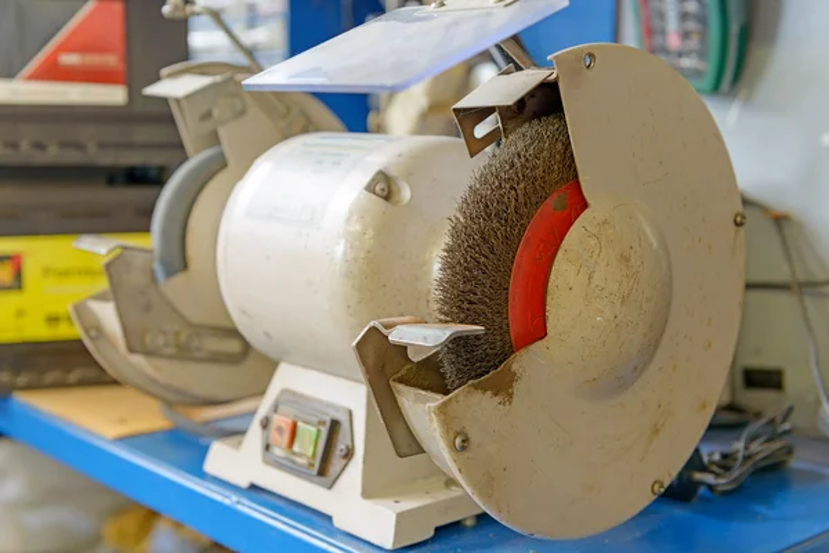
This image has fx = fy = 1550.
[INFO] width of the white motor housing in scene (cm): 16.1
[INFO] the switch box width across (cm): 5.4
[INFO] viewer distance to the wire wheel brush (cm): 75.0
